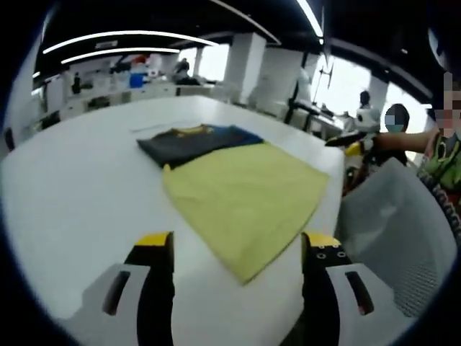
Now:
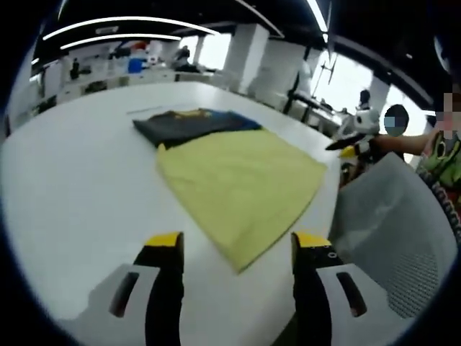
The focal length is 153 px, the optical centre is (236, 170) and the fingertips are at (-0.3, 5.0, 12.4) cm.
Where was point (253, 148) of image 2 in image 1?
[256, 163]
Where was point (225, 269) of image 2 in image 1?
[230, 282]
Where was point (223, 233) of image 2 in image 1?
[227, 248]
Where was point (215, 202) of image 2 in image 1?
[219, 219]
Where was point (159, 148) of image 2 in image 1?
[164, 168]
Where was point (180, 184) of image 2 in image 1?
[185, 203]
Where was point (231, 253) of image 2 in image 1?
[236, 267]
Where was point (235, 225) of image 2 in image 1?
[239, 240]
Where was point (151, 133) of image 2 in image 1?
[156, 153]
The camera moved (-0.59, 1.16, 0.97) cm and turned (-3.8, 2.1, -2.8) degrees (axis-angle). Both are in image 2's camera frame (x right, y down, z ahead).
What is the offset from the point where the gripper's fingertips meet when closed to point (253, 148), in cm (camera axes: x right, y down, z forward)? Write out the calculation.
In image 1: (256, 163)
Lens distortion: small
Without the rotation = (256, 163) rotated by (3.8, -2.1, 2.8) degrees = (251, 154)
Shift in y = 154 − 148 = 6 px, too small to triangulate
Depth by eye ≈ 35.2 cm
Right of the camera ≈ 4.0 cm
Down from the camera ≈ -4.9 cm
From the fingertips = (right, down, depth) − fingertips = (4.0, -4.9, 35.2) − (-0.3, 5.0, 12.4) = (4.3, -9.9, 22.8) cm
If I closed now, would that point be between the fingertips? no
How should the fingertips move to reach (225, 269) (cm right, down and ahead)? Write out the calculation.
In image 1: (230, 282)
Lens distortion: too large to triangulate
Depth by eye ≈ 13.2 cm
Right of the camera ≈ -1.1 cm
Down from the camera ≈ 10.2 cm
From the fingertips = (right, down, depth) − fingertips = (-1.1, 10.2, 13.2) − (-0.3, 5.0, 12.4) = (-0.8, 5.2, 0.8) cm
If I closed now, would that point be between the fingertips? no
